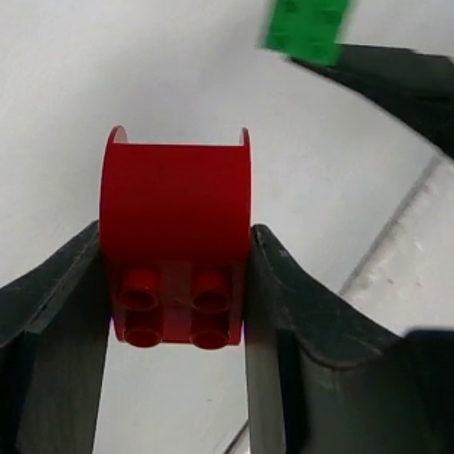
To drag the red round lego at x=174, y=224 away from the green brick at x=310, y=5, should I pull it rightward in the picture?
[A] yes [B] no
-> B
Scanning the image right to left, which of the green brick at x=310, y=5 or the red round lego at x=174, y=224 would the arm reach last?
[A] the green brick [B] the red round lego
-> B
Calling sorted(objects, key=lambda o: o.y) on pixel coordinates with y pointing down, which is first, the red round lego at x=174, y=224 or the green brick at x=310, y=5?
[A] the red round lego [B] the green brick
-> B
